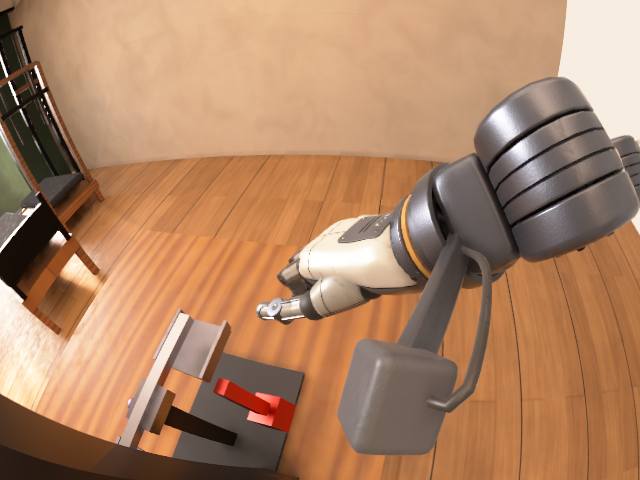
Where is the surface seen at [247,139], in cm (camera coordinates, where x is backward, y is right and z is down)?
(-270.4, -72.0, -99.8)

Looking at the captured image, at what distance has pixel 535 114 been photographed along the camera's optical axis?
0.071 metres

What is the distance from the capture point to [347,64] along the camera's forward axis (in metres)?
1.979

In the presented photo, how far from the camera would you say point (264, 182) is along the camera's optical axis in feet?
7.963

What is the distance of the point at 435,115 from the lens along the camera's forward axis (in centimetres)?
210.0

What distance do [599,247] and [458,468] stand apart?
190.2 centimetres

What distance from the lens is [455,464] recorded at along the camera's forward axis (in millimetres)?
857

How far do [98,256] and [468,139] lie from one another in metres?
3.363

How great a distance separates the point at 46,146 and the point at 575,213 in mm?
5562

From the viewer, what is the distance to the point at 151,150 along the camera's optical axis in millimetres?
3062

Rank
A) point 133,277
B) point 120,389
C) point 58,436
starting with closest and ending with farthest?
point 58,436 → point 120,389 → point 133,277

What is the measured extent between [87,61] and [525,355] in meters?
4.818

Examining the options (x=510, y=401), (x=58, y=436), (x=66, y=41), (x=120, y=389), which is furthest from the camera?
(x=66, y=41)

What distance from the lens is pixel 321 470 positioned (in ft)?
1.152

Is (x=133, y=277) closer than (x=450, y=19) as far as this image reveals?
Yes

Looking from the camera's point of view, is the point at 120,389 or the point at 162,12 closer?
the point at 120,389

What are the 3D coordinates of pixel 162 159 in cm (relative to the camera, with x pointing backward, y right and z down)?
(-313.4, -194.8, -99.6)

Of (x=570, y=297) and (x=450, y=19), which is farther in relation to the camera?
(x=450, y=19)

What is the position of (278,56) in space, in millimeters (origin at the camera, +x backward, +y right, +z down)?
(-2034, -340, -1502)

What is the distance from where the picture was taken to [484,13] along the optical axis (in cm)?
138.5

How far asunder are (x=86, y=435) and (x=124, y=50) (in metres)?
3.498

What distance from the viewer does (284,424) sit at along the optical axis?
0.942 ft

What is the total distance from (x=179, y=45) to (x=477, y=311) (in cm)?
313.7
